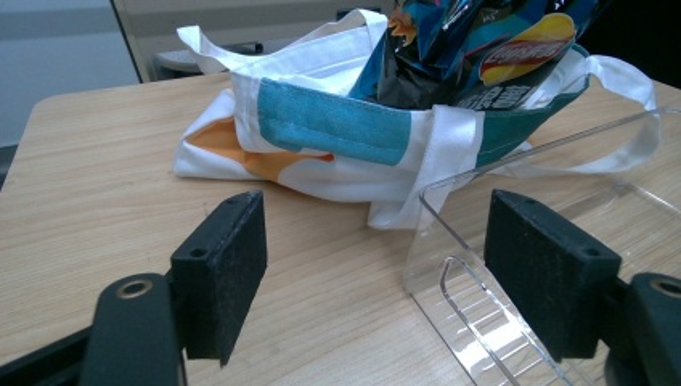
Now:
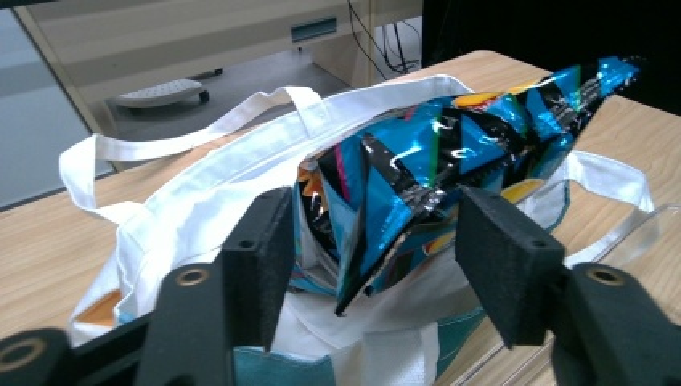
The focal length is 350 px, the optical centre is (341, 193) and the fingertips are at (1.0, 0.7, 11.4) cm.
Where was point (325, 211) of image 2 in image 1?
[408, 40]
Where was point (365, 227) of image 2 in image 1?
[445, 19]
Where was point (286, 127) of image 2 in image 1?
[355, 39]
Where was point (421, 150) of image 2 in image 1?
out of view
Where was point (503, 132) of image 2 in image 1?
out of view
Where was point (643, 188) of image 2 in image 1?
[650, 93]
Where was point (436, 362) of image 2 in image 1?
[479, 149]
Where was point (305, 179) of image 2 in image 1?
[395, 24]
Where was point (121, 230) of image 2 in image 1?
[234, 72]
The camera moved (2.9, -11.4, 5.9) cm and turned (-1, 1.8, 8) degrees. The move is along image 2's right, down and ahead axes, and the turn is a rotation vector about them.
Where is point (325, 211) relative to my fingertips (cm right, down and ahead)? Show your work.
Match in image 1: (408, 40)
Lens distortion: small
Without the rotation = (408, 40) rotated by (1, -1.8, -8) degrees = (375, 26)
Disparity in y = 26 - 211 = -185 px
Pixels from centre = 26 - 193 = -167 px
Depth = (focal length × move down - pixels from centre × move ahead) / disparity = (350 × (-11.4) - (-167) × 5.9) / (-185) = (-3990 - (-985.3)) / (-185) = -3004.7 / (-185) = 16.2 cm
Right of the camera = (x - centre x) × depth / focal length = (325 - 341) × 16.2 / 350 = -0.7 cm
Down from the camera = (y - centre y) × depth / focal length = (211 - 193) × 16.2 / 350 = 0.8 cm
From the fingertips = (right, down, depth) - fingertips = (-0.7, 0.8, 16.2) - (1.0, 0.7, 11.4) = (-1.7, 0.1, 4.8) cm
Would the fingertips close on that exact spot? no
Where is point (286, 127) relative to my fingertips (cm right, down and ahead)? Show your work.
Match in image 1: (355, 39)
Lens distortion: small
Without the rotation = (355, 39) rotated by (1, -1.8, -8) degrees = (322, 32)
Disparity in y = 32 - 127 = -95 px
Pixels from centre = 32 - 193 = -161 px
Depth = (focal length × move down - pixels from centre × move ahead) / disparity = (350 × (-11.4) - (-161) × 5.9) / (-95) = (-3990 - (-949.9)) / (-95) = -3040.1 / (-95) = 32.0 cm
Right of the camera = (x - centre x) × depth / focal length = (286 - 341) × 32.0 / 350 = -5.0 cm
Down from the camera = (y - centre y) × depth / focal length = (127 - 193) × 32.0 / 350 = -6.0 cm
From the fingertips = (right, down, depth) - fingertips = (-5.0, -6.0, 32.0) - (1.0, 0.7, 11.4) = (-6.0, -6.7, 20.6) cm
Would the fingertips close on that exact spot? no
